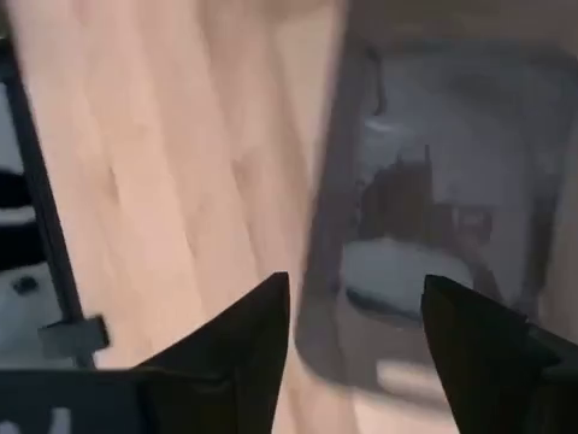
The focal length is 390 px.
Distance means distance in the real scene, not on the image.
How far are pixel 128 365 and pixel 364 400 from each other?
0.554 ft

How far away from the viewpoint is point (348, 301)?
24.9 centimetres

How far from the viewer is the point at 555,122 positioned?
0.688ft

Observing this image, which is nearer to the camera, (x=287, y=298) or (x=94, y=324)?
(x=287, y=298)

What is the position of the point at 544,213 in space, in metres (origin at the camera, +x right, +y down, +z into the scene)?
(0.149, -0.002, 0.214)

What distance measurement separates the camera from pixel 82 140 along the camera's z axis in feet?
0.950

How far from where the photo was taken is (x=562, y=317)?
21.5 cm

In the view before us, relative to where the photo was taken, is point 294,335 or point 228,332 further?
point 294,335

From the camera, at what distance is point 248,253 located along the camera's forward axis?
263 millimetres

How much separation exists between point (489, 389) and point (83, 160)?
29.6cm

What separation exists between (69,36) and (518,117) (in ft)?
0.999

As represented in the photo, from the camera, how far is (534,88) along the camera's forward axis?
21.2cm

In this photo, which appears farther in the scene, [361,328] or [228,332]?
[361,328]

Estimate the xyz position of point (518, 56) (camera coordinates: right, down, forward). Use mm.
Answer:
(132, -93, 213)

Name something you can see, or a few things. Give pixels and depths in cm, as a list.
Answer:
- grey basket [459,205]: 22.7 cm

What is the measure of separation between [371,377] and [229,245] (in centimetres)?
12.7

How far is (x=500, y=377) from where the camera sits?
0.063 m

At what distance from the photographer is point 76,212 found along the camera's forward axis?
11.54 inches
